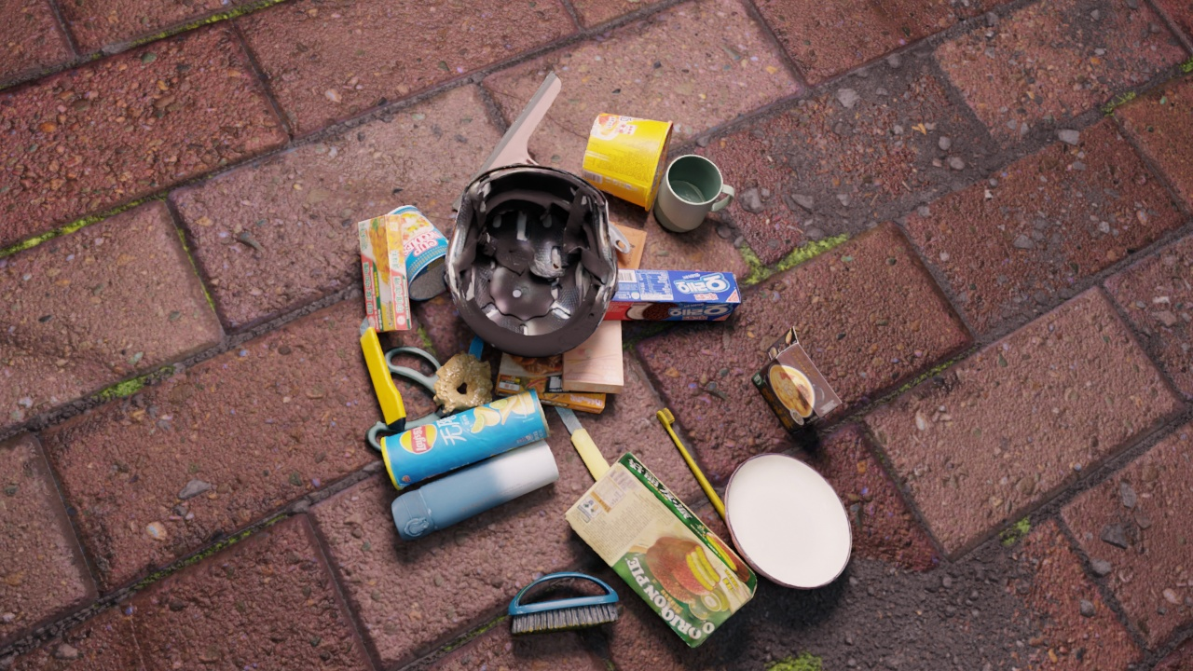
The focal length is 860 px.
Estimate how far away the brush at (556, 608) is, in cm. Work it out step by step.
Edges: (508, 608), (618, 595)
True size across the view: about 14.3 cm
Size in the image = sqrt((618 - 508)^2 + (608 - 595)^2) = 111 px
Distance from the camera = focal length * true size / size in the image = 860 * 14.3 / 111 = 110.8 cm
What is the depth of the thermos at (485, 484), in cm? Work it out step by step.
Edges: (394, 523), (553, 457)
True size across the view: about 22.7 cm
Size in the image = sqrt((553 - 394)^2 + (523 - 457)^2) = 172 px
Distance from the camera = focal length * true size / size in the image = 860 * 22.7 / 172 = 113.5 cm
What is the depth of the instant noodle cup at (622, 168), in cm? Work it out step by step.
Edges: (666, 121), (645, 211)
True size across the view: about 13.8 cm
Size in the image = sqrt((666 - 645)^2 + (211 - 121)^2) = 92 px
Distance from the camera = focal length * true size / size in the image = 860 * 13.8 / 92 = 129.0 cm
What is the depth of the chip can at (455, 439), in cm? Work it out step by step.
Edges: (385, 466), (544, 412)
True size across the view: about 21.9 cm
Size in the image = sqrt((544 - 385)^2 + (466 - 412)^2) = 168 px
Distance from the camera = focal length * true size / size in the image = 860 * 21.9 / 168 = 112.1 cm
